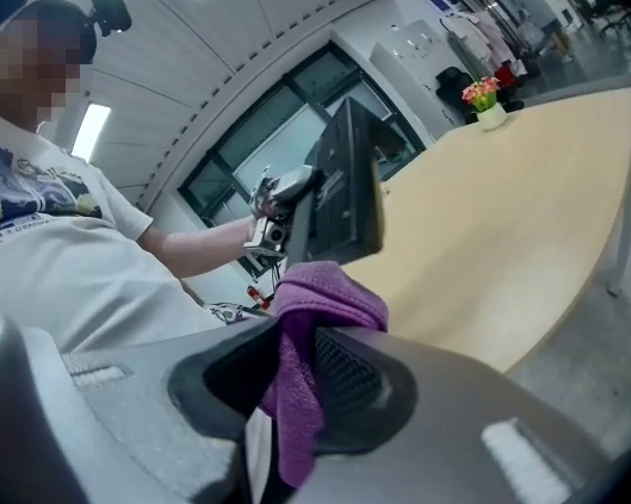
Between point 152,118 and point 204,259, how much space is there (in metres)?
2.280

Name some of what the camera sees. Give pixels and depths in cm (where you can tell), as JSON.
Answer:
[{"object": "black monitor", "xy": [344, 188]}, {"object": "cloth", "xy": [308, 338], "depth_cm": 10.1}]

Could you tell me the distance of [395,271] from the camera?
0.375 metres

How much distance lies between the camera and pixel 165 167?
1980mm

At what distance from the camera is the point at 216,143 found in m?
2.221

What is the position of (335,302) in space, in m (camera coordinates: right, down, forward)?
(0.011, 0.028, 0.100)

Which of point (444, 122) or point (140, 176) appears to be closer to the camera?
point (444, 122)

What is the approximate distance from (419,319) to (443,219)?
0.264 m

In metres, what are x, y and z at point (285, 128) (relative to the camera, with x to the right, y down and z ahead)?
(-0.390, -1.736, 2.176)

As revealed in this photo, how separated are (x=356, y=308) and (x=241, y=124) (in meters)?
2.993

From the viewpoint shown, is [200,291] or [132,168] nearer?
[132,168]

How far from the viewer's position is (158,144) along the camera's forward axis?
1.586 m

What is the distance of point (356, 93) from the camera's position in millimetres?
1976

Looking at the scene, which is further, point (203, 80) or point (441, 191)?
point (203, 80)

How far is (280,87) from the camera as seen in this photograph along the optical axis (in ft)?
6.428

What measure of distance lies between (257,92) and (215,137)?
0.900 meters

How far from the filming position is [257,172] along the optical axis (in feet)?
7.887

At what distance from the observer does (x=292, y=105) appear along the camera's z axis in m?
2.077
